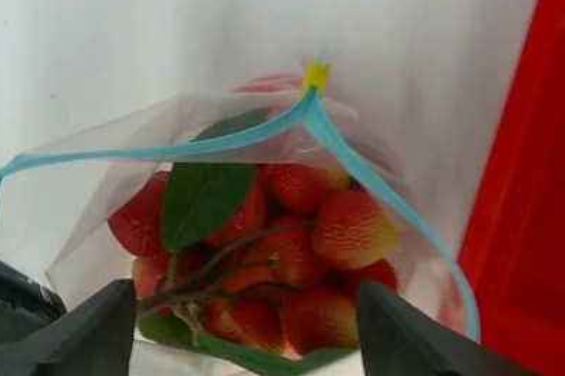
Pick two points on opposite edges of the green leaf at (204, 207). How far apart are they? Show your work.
Real size ≈ 3.4 cm
Edges: (163, 206), (238, 208)
Apparent size = √((238 - 163)² + (208 - 206)²) = 75 px
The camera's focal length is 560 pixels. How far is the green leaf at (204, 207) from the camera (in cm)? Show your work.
Distance from the camera = focal length · real size / apparent size = 560 · 3.4 / 75 = 25.4 cm
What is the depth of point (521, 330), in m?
0.314
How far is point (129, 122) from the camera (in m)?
0.479
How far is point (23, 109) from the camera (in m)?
0.558
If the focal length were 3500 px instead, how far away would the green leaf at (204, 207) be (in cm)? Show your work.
Distance from the camera = focal length · real size / apparent size = 3500 · 3.4 / 75 = 158.7 cm
